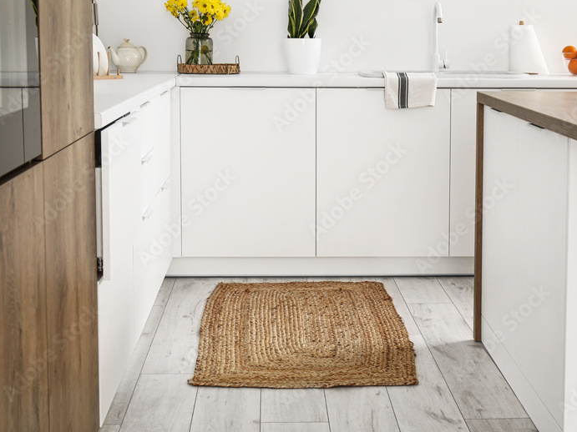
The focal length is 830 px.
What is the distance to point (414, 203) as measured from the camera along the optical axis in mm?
3751

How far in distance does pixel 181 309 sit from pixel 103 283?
1.29 meters

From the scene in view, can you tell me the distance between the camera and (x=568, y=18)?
4260 mm

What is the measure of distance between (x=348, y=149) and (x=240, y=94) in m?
0.54

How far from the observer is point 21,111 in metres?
1.36

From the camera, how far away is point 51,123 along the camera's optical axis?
1563 mm

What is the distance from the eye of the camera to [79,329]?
182cm

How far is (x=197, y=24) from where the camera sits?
3.88 m

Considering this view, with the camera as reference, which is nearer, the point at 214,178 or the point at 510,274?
the point at 510,274

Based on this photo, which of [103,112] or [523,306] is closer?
[103,112]

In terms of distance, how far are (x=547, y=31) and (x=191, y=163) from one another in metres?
1.98

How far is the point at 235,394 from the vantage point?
2.50 m

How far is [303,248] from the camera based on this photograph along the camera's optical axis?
380cm

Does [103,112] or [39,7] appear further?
[103,112]

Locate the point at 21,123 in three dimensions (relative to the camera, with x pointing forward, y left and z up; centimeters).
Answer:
(136, 45, 16)

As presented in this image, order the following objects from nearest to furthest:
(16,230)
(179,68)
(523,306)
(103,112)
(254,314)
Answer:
(16,230)
(103,112)
(523,306)
(254,314)
(179,68)

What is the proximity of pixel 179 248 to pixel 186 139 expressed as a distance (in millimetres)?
500

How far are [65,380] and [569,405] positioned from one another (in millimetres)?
1196

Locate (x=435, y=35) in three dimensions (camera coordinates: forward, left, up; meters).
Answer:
(4.15, -0.73, 0.90)

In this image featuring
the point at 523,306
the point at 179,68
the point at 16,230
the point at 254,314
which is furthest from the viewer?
the point at 179,68

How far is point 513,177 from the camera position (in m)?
2.48

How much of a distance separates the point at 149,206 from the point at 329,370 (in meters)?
0.84

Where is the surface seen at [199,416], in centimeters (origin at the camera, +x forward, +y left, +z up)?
(234, 25, -57)
